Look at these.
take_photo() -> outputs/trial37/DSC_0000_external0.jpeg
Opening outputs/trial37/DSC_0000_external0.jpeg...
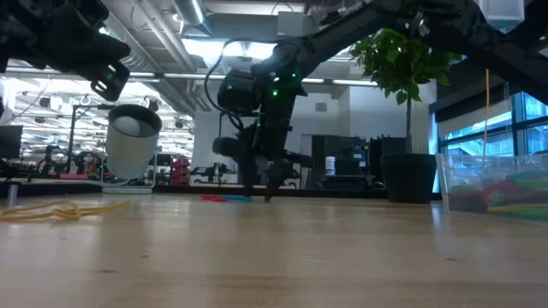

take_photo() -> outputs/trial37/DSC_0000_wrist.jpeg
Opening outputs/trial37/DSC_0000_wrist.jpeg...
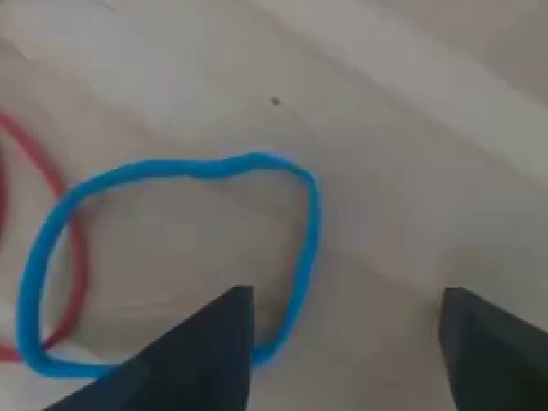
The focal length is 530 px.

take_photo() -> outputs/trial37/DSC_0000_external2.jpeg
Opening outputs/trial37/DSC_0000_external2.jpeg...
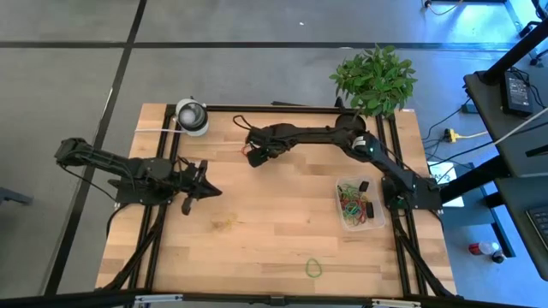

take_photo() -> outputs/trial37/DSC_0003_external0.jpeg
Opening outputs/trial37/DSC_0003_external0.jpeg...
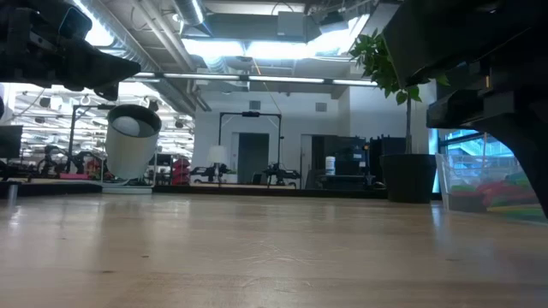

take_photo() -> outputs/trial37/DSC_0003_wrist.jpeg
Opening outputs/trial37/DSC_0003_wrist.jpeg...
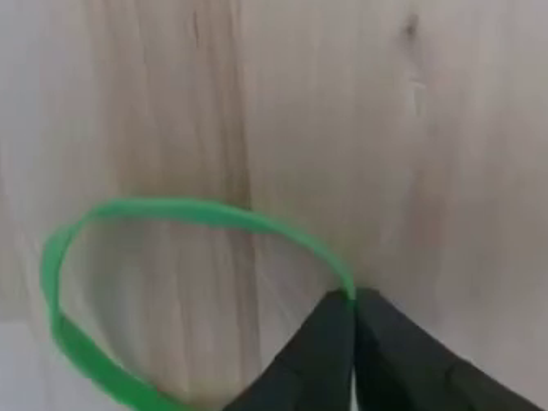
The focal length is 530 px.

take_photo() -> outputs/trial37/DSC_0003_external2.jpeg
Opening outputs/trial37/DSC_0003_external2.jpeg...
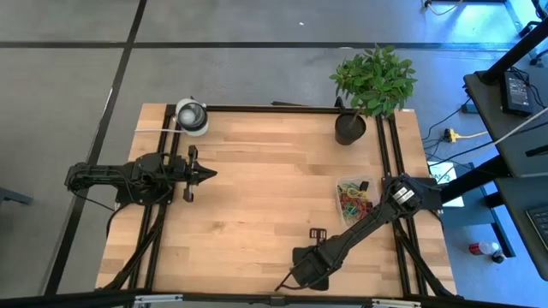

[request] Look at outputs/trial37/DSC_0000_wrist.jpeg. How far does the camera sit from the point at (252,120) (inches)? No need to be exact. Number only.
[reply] 4
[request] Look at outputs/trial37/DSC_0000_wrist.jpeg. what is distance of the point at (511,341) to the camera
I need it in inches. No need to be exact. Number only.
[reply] 3
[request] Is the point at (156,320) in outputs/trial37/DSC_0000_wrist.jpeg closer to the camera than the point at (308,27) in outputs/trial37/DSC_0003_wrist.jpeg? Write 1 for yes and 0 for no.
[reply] 0
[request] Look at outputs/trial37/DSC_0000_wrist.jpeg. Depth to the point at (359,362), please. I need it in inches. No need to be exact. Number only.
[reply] 4
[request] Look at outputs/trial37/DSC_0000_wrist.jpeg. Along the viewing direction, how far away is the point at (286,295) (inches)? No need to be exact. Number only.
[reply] 4
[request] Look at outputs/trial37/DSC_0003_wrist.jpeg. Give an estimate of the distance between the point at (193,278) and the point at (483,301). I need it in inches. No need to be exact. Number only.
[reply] 2
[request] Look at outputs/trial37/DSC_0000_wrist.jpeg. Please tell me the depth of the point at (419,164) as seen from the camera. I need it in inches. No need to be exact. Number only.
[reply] 4
